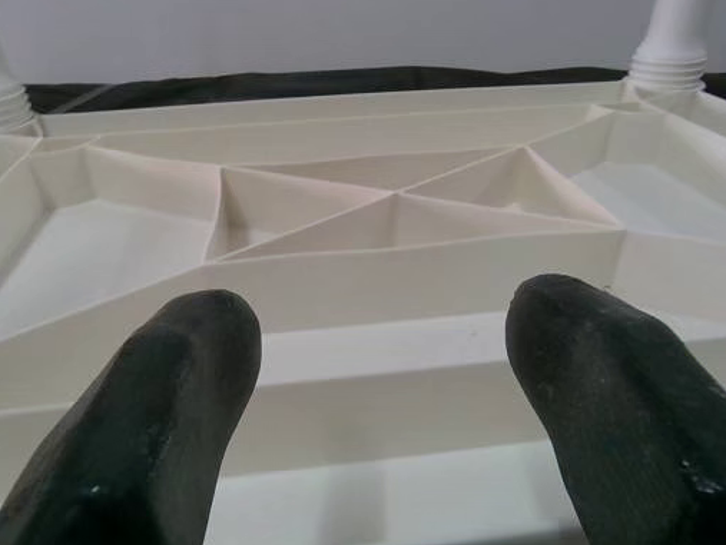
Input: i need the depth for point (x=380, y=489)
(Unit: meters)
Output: Approximately 0.151 meters.
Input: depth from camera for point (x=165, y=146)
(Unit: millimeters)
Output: 340 millimeters or so.
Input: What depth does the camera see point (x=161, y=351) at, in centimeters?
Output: Roughly 7.2 centimeters from the viewpoint.
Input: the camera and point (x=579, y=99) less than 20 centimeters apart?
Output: no
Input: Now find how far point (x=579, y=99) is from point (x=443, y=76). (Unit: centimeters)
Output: approx 17.8 centimeters
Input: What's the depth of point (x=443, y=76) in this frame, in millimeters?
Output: It's roughly 554 millimeters from the lens.
